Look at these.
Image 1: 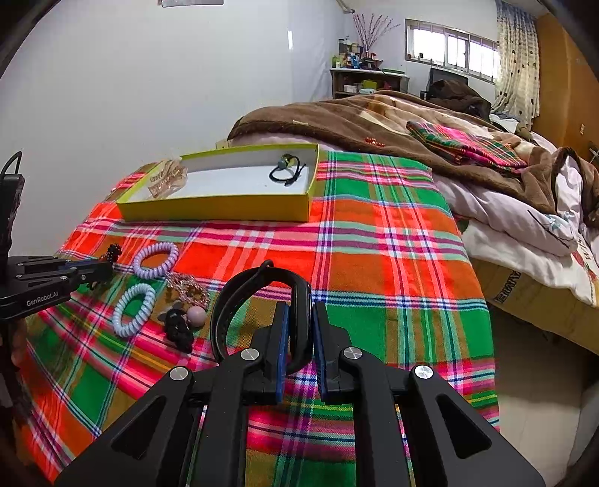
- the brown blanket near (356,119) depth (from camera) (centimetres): 59
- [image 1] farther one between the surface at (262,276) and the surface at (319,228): surface at (319,228)
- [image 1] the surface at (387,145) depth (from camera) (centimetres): 51
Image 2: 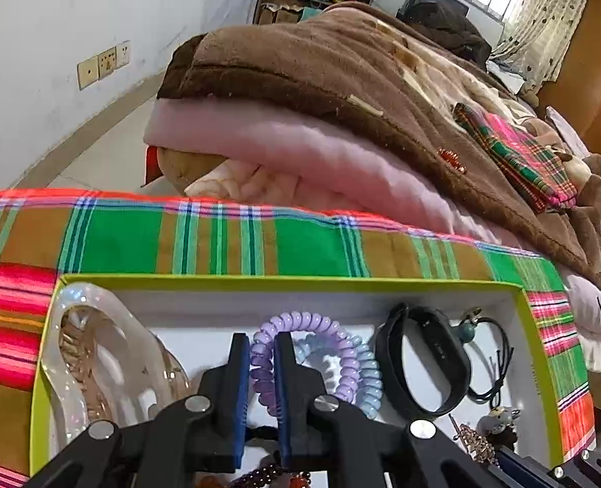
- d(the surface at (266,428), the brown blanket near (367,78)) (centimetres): 39
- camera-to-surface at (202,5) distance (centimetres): 110
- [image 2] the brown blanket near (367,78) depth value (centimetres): 36
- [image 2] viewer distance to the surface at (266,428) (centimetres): 11
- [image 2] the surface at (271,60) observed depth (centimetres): 30
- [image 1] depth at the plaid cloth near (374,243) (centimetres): 21
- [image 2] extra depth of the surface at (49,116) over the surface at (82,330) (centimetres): 52
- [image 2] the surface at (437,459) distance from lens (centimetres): 6
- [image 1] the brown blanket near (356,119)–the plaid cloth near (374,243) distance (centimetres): 54
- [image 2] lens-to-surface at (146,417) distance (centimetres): 11
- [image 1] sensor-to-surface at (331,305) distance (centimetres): 16
